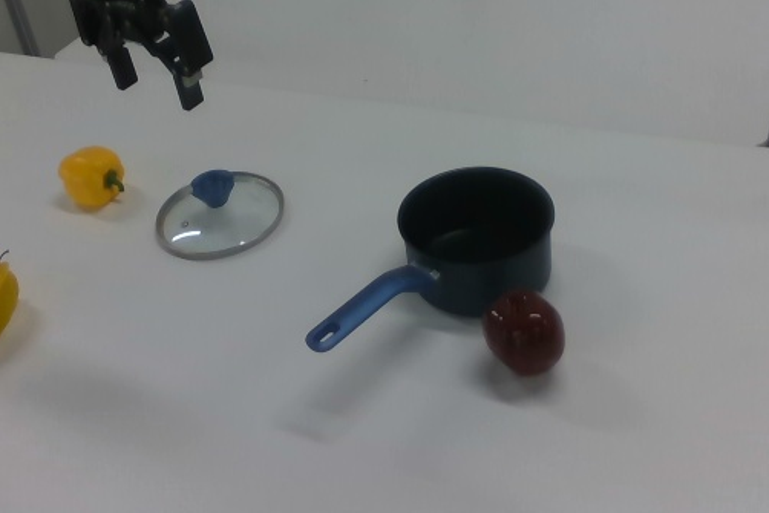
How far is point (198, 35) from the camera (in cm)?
79.6
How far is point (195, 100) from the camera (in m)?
0.832
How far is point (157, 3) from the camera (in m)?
0.799
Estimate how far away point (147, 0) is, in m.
0.789
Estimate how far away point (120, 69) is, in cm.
88.5
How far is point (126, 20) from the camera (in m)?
0.803
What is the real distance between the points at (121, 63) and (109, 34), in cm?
5.2
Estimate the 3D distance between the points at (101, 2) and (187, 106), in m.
0.119
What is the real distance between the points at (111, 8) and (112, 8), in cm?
0.2
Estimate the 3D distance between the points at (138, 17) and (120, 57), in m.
0.089
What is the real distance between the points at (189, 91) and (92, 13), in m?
0.127
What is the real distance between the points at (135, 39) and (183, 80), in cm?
5.7
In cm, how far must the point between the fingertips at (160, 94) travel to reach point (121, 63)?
5.0
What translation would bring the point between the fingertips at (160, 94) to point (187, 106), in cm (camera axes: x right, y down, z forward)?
3.2, 1.3, -3.8
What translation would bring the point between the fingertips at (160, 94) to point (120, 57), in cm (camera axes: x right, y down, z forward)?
-3.9, -3.5, 0.8
